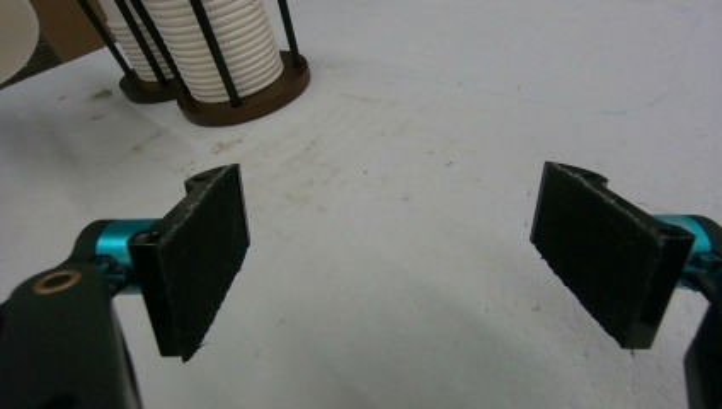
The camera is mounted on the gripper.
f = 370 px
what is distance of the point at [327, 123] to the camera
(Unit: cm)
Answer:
24.4 centimetres.
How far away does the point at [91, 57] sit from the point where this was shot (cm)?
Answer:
47.3 centimetres.
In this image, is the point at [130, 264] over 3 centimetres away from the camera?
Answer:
Yep.
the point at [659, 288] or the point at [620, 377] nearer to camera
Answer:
The point at [659, 288].
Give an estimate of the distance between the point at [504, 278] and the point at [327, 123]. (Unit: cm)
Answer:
15.3 centimetres.
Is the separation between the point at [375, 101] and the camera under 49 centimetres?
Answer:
Yep.
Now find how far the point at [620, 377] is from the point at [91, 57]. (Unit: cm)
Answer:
60.9 centimetres.
